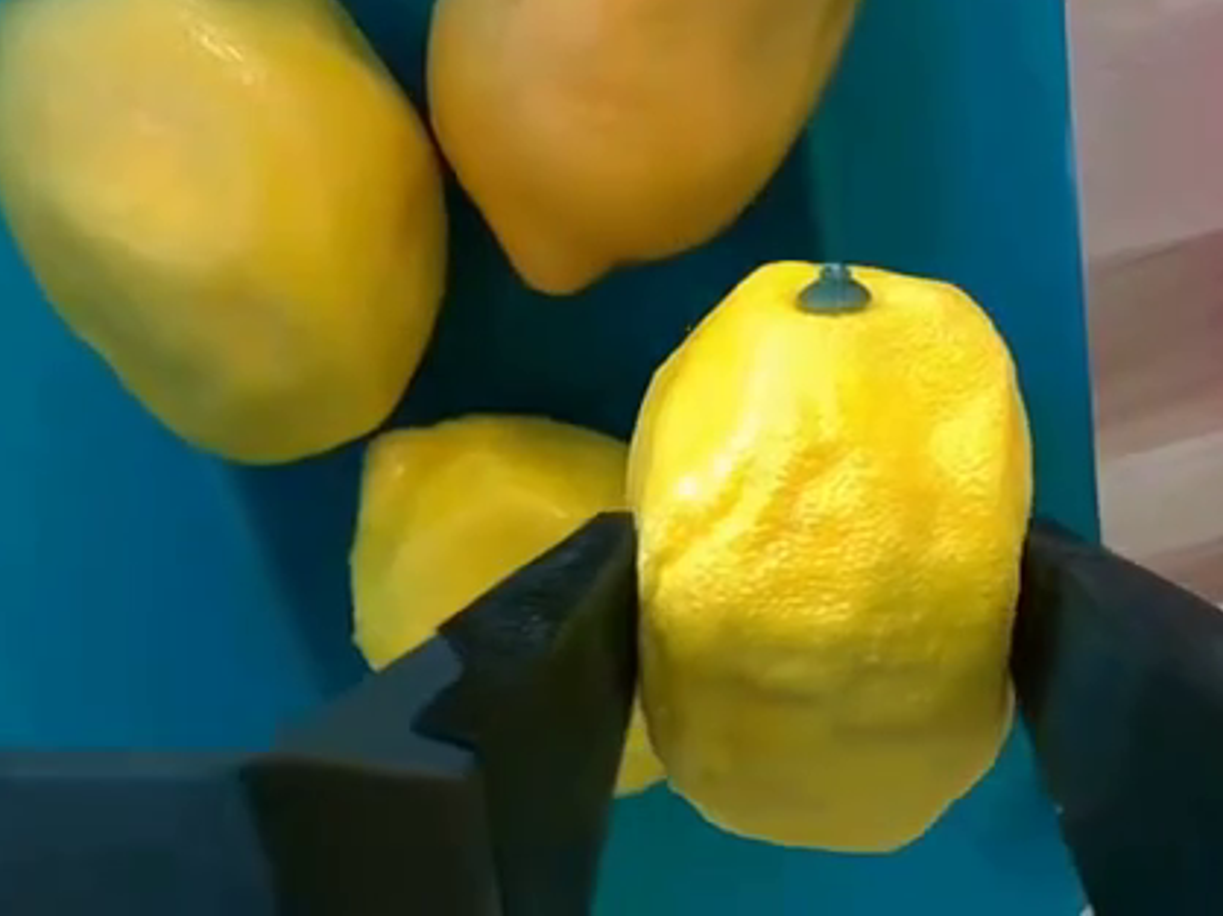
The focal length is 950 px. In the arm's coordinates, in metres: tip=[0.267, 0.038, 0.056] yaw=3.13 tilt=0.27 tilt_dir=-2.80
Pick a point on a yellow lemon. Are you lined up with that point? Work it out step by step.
Yellow lemon: at (832, 437)
Where the gripper would land: (831, 563)
Gap right in the image ~ -0.005 m
Gap up in the image ~ 0.021 m
Image right, in the arm's axes = (cos(yaw), sin(yaw)) = (cos(3.13), sin(3.13)) = (-1.000, 0.012)
Image up, in the arm's axes = (-sin(yaw), cos(yaw)) = (-0.012, -1.000)
Move = gap right * image right + gap up * image up = -0.005 * (-1.000, 0.012) + 0.021 * (-0.012, -1.000) = (0.005, -0.021) m
Target = tip + move = (0.267, 0.038) + (0.005, -0.021) = (0.272, 0.017) m
Length of the move = sqrt(0.005**2 + (-0.021)**2) = 0.022 m
Lined up (within 0.02 m)? 0.022 >= 0.02, so no
